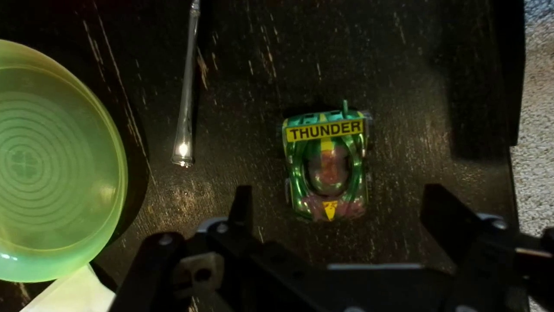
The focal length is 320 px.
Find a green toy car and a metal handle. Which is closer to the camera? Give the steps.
Green toy car: pixel (326, 137), depth ~ 19.2 cm
Metal handle: pixel (181, 158), depth ~ 24.8 cm
Depths: 19.2 < 24.8
Closer to the camera: green toy car
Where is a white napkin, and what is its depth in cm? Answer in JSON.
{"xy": [75, 294], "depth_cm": 27.9}
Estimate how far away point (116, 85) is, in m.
0.244
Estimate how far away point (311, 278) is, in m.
0.082
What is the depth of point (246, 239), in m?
0.106
